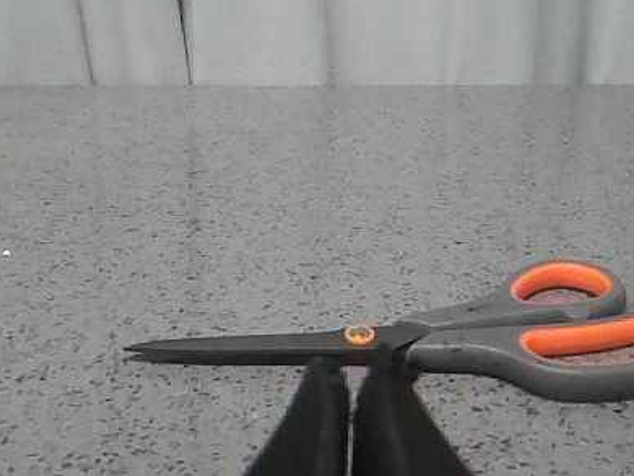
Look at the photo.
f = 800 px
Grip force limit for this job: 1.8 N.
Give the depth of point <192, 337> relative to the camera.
0.300 m
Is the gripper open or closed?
The gripper looks closed or nearly closed, with its fingers close together.
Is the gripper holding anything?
No, the gripper doesn't appear to be holding anything.
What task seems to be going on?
Picking up scissors
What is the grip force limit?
The grip force limit is 1.8 N.
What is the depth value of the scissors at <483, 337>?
0.279 m
